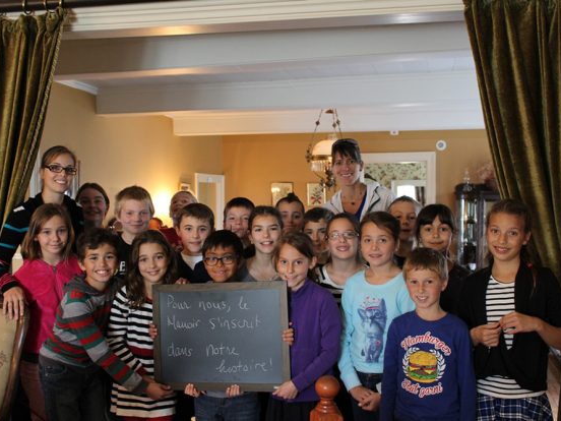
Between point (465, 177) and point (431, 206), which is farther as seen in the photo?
point (465, 177)

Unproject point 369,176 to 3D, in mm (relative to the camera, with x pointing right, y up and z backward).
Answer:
(1358, 520, -9231)

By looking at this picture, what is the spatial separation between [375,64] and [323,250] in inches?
105

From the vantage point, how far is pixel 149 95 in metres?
6.02

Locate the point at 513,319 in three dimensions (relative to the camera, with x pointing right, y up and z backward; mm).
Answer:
(761, -356, -1973)

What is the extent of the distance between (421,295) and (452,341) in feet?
0.59

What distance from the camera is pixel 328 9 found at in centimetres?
252

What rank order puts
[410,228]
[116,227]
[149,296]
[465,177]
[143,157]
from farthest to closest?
[465,177]
[143,157]
[116,227]
[410,228]
[149,296]

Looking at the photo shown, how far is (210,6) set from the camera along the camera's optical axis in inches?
101

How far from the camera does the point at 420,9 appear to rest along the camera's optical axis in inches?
96.3

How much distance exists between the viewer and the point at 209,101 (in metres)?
6.03

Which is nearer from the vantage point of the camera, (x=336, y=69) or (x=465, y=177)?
(x=336, y=69)

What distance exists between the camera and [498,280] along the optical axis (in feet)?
6.96

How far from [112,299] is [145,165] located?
485 centimetres

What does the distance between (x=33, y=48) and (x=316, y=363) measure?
71.6 inches

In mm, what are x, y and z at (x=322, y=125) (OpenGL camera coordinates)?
(574, 1155, -8229)

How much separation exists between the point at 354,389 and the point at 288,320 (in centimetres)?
35

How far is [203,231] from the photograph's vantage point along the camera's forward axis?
275 cm

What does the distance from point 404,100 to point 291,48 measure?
1.95 meters

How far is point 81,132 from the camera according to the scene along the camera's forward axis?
581 cm

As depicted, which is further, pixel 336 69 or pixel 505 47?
pixel 336 69

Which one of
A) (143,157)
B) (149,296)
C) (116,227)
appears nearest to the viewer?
(149,296)

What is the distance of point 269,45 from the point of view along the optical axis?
398cm
